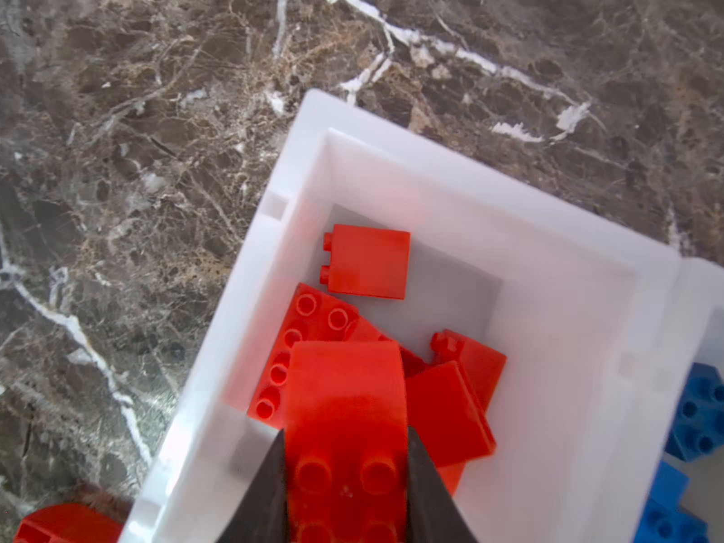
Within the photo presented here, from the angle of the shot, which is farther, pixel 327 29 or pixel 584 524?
pixel 327 29

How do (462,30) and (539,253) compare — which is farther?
(462,30)

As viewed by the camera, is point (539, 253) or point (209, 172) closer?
point (539, 253)

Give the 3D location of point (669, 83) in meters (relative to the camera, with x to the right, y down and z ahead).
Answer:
(0.174, -0.099, 0.185)

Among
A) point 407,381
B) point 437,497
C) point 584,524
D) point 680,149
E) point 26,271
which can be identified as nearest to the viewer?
point 437,497

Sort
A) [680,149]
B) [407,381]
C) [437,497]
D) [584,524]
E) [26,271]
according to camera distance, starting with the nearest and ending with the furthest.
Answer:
[437,497]
[584,524]
[407,381]
[26,271]
[680,149]

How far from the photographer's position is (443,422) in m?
0.115

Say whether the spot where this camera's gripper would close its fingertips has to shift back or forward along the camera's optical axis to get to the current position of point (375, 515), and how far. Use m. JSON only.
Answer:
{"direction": "back", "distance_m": 0.024}

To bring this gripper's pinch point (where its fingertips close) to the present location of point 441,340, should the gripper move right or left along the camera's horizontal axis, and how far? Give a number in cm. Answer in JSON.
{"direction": "right", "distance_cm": 4.4}

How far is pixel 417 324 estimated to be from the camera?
16.7 cm

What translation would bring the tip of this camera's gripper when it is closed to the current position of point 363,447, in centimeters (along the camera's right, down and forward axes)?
(0.6, -1.2, -2.4)

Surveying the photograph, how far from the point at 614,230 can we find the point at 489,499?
0.308ft

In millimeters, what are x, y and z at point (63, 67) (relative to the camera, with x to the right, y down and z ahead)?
(-169, -107, 160)

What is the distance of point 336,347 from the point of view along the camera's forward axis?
0.083 metres

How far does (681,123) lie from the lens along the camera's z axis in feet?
0.604

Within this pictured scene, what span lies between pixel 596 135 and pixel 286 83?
17.6 cm

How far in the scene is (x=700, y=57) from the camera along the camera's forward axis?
0.187 meters

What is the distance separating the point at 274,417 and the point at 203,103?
0.528ft

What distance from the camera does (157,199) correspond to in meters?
0.161

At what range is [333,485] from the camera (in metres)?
0.070

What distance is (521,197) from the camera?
0.305 ft

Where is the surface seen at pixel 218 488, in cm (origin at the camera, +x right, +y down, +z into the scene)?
(-6.9, 9.7, 14.2)

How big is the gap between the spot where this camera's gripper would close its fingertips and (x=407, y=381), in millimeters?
37

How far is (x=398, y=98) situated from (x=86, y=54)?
0.178 meters

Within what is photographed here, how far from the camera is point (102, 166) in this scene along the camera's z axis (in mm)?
160

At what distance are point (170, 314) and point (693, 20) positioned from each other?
0.333 meters

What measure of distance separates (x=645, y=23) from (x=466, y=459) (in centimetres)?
24.2
